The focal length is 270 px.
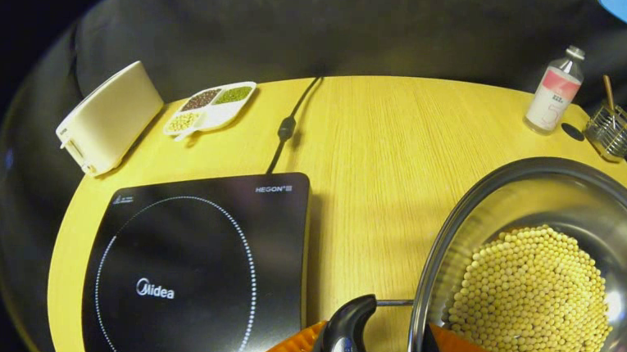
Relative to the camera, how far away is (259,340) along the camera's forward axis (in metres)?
0.14

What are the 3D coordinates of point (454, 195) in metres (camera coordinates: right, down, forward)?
(0.148, 0.020, 0.248)

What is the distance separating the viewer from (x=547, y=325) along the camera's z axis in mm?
102

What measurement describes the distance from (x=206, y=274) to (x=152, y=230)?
0.293 ft

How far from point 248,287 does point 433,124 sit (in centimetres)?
32.4

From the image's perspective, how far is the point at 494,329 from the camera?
11.8 centimetres

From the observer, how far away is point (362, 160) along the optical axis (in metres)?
0.30

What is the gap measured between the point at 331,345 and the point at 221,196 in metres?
0.18

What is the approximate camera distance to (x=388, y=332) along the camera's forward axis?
0.17 metres

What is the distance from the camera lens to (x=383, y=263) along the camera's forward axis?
0.686 ft

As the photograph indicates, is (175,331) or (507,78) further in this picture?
(507,78)

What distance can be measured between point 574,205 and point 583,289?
8.5 centimetres

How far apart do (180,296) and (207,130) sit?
11.85 inches

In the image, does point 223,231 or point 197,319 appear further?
point 223,231

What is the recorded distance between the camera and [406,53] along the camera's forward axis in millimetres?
409

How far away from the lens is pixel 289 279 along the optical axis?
0.562ft

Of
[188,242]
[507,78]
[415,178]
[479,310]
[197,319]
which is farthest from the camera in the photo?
[507,78]

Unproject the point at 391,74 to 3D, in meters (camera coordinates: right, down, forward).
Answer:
(0.134, -0.228, 0.455)

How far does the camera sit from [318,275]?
211 millimetres

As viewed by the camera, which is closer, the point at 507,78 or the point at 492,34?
the point at 492,34

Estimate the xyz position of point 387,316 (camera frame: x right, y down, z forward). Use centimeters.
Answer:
(5.4, 12.7, 17.5)

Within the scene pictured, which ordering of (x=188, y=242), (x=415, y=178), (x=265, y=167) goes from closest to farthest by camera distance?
(x=188, y=242), (x=415, y=178), (x=265, y=167)

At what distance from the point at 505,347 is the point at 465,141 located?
0.942 feet
